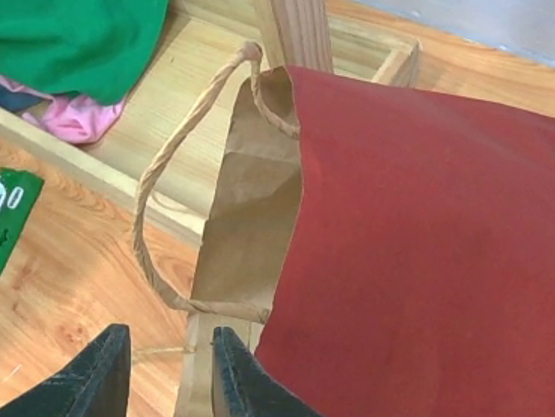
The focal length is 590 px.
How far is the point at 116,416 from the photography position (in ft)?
0.374

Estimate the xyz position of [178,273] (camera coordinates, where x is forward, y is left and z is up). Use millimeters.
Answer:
(510, 88, -57)

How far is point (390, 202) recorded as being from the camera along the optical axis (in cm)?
21.3

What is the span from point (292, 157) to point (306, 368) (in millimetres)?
192

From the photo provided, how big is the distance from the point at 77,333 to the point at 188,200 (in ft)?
0.516

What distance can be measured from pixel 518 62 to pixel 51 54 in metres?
0.433

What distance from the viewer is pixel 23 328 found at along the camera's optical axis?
50.9 cm

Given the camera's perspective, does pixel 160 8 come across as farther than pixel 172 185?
Yes

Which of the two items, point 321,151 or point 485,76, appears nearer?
point 321,151

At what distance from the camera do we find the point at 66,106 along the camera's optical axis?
1.964ft

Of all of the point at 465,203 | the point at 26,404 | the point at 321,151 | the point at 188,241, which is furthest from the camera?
the point at 188,241

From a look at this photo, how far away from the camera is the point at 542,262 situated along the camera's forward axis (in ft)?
0.774

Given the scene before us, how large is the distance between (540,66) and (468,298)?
0.395 metres

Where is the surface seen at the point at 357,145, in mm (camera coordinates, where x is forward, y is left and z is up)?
(217, -27, 22)

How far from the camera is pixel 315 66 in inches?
16.31

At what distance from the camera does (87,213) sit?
560 mm

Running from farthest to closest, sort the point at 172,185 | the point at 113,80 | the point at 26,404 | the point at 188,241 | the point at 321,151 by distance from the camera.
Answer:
the point at 113,80 → the point at 172,185 → the point at 188,241 → the point at 321,151 → the point at 26,404

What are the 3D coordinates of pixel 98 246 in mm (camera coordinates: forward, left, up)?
(539, 170, -35)

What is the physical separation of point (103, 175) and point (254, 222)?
186 mm

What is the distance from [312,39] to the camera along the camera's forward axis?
0.393 metres

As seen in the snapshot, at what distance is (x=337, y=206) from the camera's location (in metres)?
0.203

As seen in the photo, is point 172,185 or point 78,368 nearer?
point 78,368

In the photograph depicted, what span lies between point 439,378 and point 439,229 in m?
0.052
